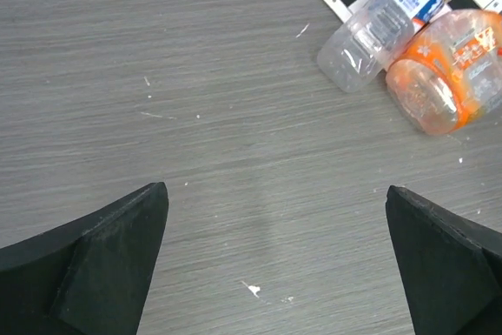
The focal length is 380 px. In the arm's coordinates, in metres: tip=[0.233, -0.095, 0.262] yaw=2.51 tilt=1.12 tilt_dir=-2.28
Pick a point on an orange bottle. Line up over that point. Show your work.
Orange bottle: pixel (459, 70)
Spot straight below the gripper: (242, 220)
Gap right in the picture ≈ 0.221 m
Gap up in the picture ≈ 0.152 m
Picture right, in the arm's axes = (cos(yaw), sin(yaw)) = (cos(2.51), sin(2.51)) = (-0.807, 0.590)
Picture up, in the arm's axes = (-sin(yaw), cos(yaw)) = (-0.590, -0.807)
Move = gap right * picture right + gap up * picture up = 0.221 * (-0.807, 0.590) + 0.152 * (-0.590, -0.807) = (-0.268, 0.008) m
Goal = tip + move = (0.233, -0.095) + (-0.268, 0.008) = (-0.035, -0.087) m
Length of the move = sqrt((-0.268)^2 + 0.008^2) = 0.268 m
Lined up before the move (within 0.02 m)? 0.268 >= 0.02, so no
